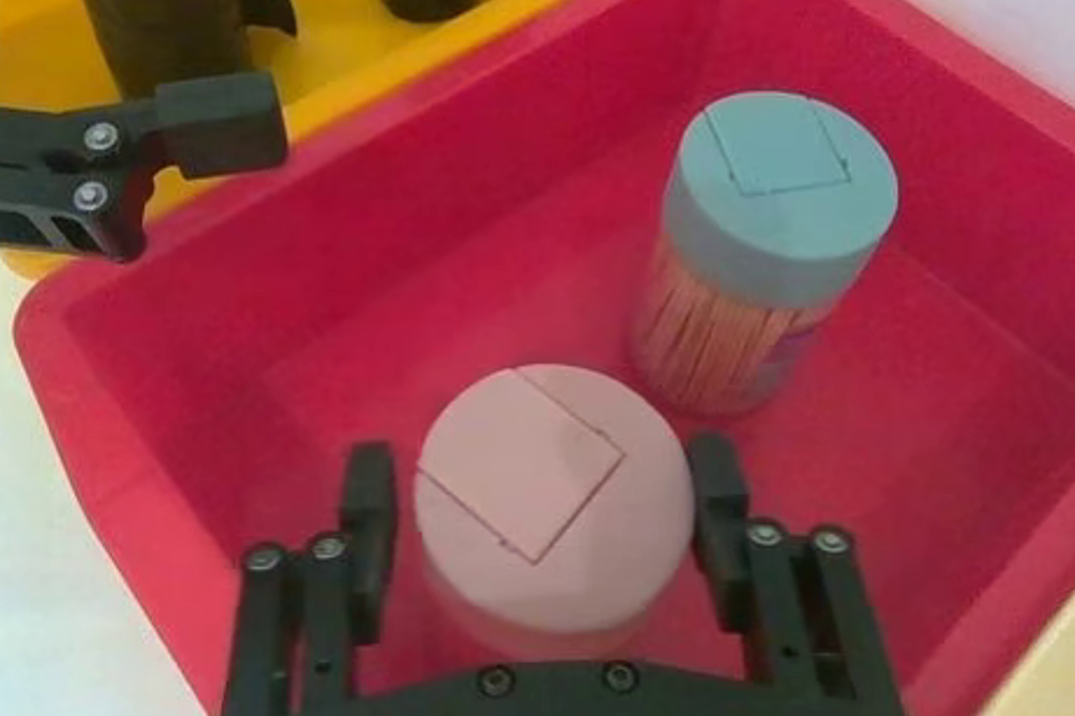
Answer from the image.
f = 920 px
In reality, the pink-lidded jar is 4.3 centimetres wide.
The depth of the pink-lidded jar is 14.2 centimetres.
